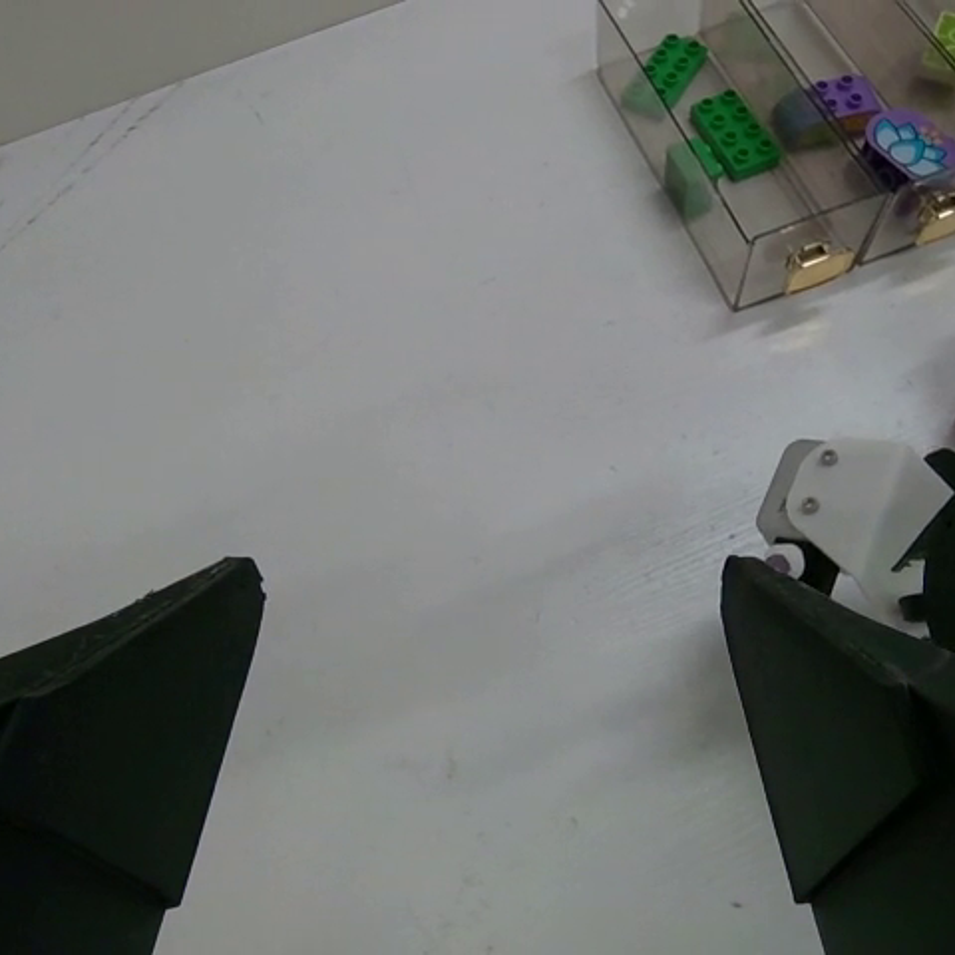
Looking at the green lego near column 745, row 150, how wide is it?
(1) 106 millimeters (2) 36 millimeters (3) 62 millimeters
(2) 36 millimeters
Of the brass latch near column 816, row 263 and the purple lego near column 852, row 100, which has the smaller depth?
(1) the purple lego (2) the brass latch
(2) the brass latch
